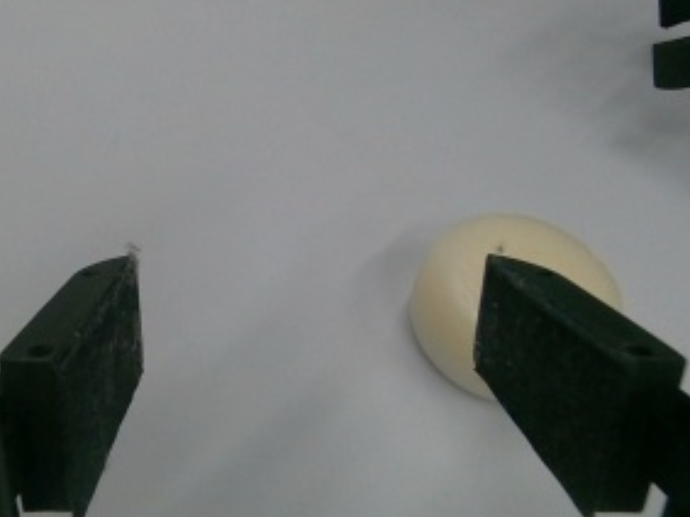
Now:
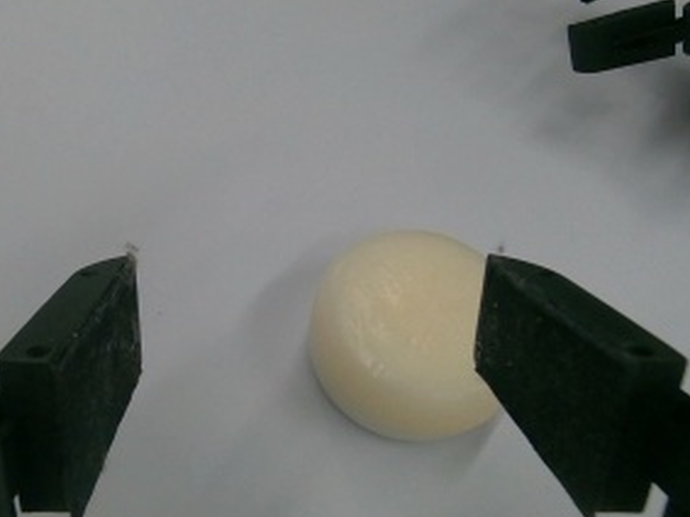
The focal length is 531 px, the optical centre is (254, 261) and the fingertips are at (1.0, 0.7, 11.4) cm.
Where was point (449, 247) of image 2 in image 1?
[547, 230]
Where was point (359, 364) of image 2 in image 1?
[459, 331]
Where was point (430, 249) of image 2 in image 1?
[529, 231]
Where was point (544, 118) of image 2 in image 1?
[624, 131]
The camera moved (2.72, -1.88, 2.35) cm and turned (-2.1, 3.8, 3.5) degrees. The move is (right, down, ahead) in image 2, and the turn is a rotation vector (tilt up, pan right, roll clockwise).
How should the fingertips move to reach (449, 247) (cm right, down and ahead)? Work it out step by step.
In image 1: (547, 230)
Lens distortion: small
With the camera's turn undone = (547, 230) rotated by (2.1, -3.8, -3.5) degrees = (501, 196)
Disparity in x = 501 − 449 = 52 px
Pixels from centre = 501 − 254 = 247 px
Depth = (focal length × move right − pixels from centre × move ahead) / disparity = (531 × 2.72 − 247 × 2.35) / 52 = (1444.32 − 580.45) / 52 = 863.87 / 52 = 16.6 cm
Right of the camera = (x − centre x) × depth / focal length = (449 − 254) × 16.6 / 531 = 6.1 cm
Down from the camera = (y − centre y) × depth / focal length = (247 − 261) × 16.6 / 531 = -0.4 cm
Offset = (right, down, depth) − fingertips = (6.1, -0.4, 16.6) − (1.0, 0.7, 11.4) = (5.1, -1.1, 5.2) cm
Is that point where the fingertips would close? no
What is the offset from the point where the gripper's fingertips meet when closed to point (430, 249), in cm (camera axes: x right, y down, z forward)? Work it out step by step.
In image 1: (529, 231)
Lens distortion: small
With the camera's turn undone = (529, 231) rotated by (2.1, -3.8, -3.5) degrees = (484, 197)
Disparity in x = 484 − 430 = 54 px
Pixels from centre = 484 − 254 = 230 px
Depth = (focal length × move right − pixels from centre × move ahead) / disparity = (531 × 2.72 − 230 × 2.35) / 54 = (1444.32 − 540.5) / 54 = 903.82 / 54 = 16.7 cm
Right of the camera = (x − centre x) × depth / focal length = (430 − 254) × 16.7 / 531 = 5.5 cm
Down from the camera = (y − centre y) × depth / focal length = (249 − 261) × 16.7 / 531 = -0.4 cm
Offset = (right, down, depth) − fingertips = (5.5, -0.4, 16.7) − (1.0, 0.7, 11.4) = (4.5, -1.1, 5.3) cm
Is that point where the fingertips would close? no
